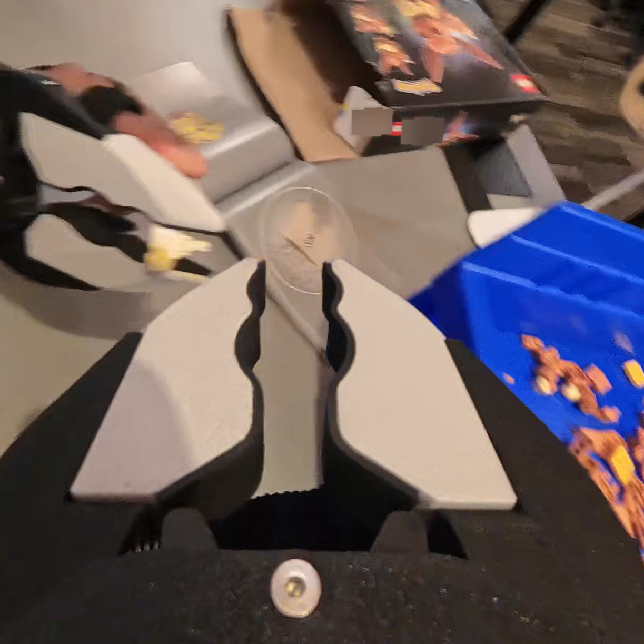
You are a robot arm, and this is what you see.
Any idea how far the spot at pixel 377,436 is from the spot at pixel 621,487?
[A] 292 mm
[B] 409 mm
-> [A] 292 mm
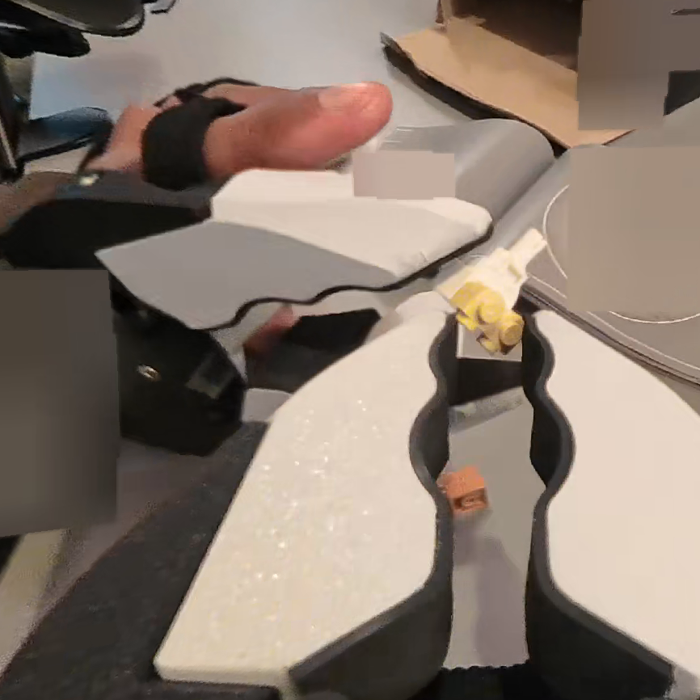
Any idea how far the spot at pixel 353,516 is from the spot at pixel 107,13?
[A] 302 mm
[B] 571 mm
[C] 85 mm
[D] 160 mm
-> [B] 571 mm
